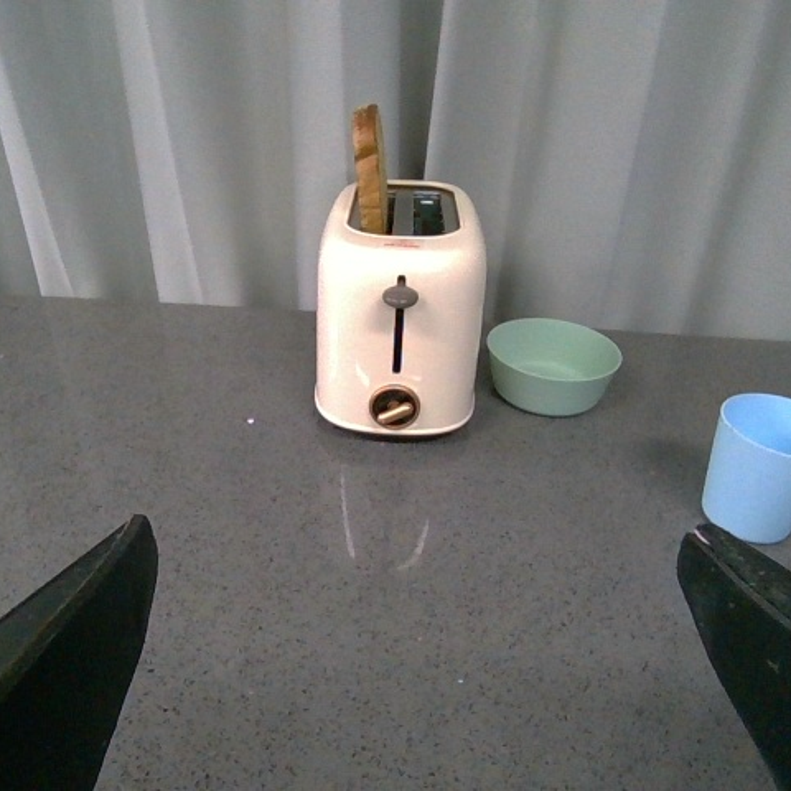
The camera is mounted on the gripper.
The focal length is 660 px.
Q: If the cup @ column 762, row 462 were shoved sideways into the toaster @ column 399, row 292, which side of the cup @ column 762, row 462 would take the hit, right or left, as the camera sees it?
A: left
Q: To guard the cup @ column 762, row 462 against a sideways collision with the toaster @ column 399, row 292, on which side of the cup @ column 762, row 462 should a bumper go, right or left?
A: left
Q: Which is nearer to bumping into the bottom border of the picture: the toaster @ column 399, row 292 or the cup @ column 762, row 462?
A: the cup
